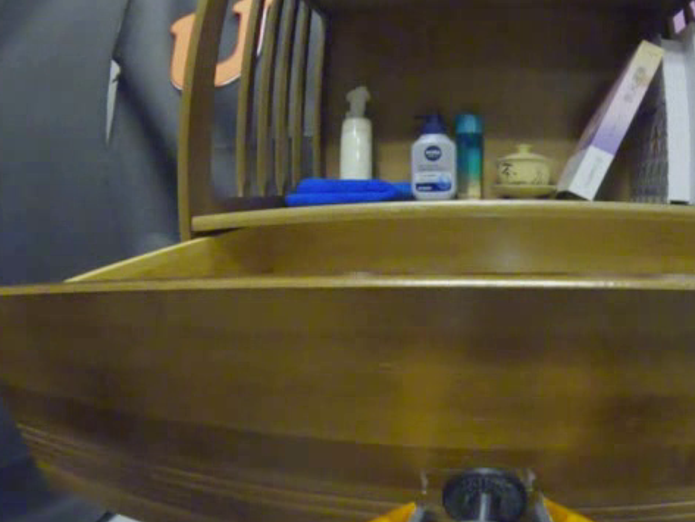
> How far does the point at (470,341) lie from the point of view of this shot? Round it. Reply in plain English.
That's 13 centimeters.
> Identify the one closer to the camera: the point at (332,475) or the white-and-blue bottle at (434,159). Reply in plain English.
Looks like the point at (332,475).
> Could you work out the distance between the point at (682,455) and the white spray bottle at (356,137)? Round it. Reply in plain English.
I'd say 62 centimeters.
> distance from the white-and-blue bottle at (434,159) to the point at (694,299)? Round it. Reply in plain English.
The distance is about 55 centimeters.
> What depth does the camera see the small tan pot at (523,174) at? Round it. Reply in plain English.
Estimated at 57 centimeters.
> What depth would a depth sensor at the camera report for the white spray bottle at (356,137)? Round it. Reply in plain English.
67 centimeters or so.
